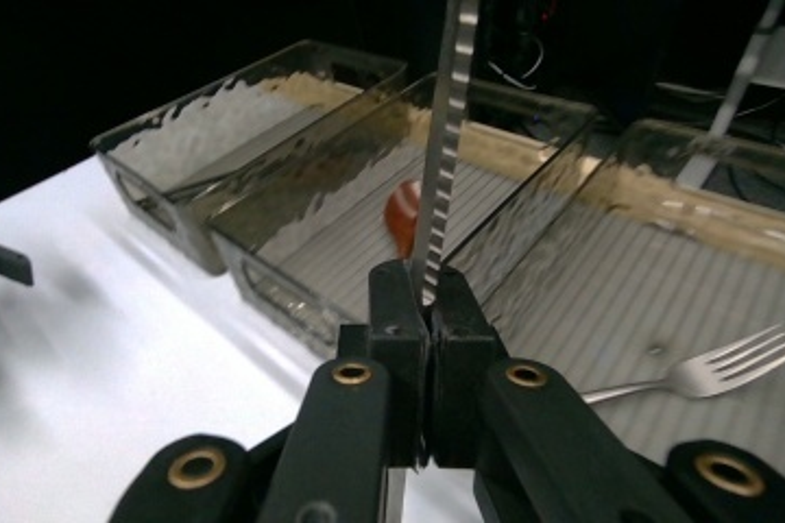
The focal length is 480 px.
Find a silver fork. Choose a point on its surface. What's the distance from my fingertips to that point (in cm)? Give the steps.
Where the fingertips would meet: at (401, 289), depth ≈ 11.2 cm
Silver fork: at (722, 369), depth ≈ 27.2 cm
Forward = object depth - fingertip depth = 27.2 - 11.2 = 16.0 cm
Right of the fingertips ≈ 19.9 cm
Down from the fingertips ≈ 5.6 cm
Total distance = √(forward² + right² + down²) = √(16.0² + 19.9² + 5.6²) = 26.1 cm
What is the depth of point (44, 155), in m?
0.712
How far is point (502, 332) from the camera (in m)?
0.289
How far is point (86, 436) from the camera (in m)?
0.296
